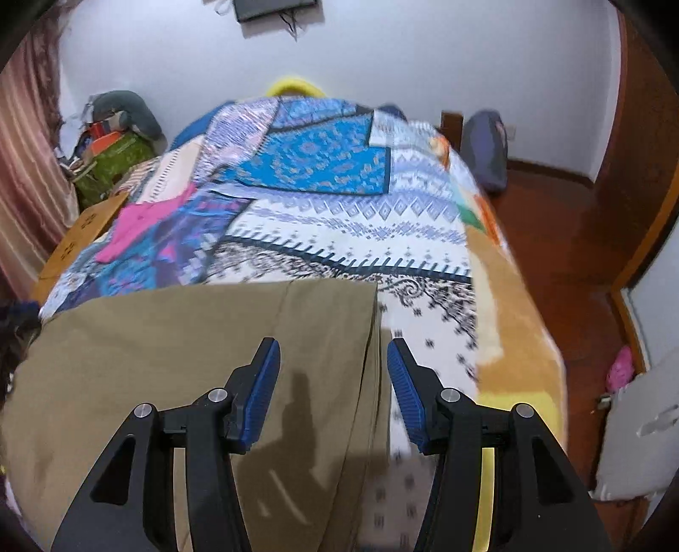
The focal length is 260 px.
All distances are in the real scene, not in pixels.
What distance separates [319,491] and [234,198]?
0.912ft

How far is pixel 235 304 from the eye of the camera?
17.0 cm

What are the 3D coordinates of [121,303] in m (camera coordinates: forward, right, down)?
(0.168, -0.178, 0.019)

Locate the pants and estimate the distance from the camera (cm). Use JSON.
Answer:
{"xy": [191, 340], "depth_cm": 15.5}

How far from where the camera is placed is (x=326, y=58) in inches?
36.48

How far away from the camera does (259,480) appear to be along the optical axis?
107mm

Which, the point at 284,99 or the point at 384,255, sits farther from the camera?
the point at 284,99

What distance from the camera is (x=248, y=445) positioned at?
6.3 centimetres

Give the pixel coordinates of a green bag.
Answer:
[115, 166]

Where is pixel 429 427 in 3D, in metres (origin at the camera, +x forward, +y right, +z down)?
(0.065, 0.029, 0.043)

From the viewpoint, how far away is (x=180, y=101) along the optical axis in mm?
1062

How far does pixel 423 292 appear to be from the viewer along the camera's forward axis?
0.641 ft

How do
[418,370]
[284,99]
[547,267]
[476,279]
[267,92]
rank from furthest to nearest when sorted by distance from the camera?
[267,92] → [547,267] → [284,99] → [476,279] → [418,370]

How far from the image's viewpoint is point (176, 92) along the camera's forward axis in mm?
1012

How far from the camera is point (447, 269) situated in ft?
0.67

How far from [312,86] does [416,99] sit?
53.0 centimetres

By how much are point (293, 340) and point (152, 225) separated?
224 mm

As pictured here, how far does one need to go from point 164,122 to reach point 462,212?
5.706 feet

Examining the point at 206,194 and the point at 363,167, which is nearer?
the point at 206,194
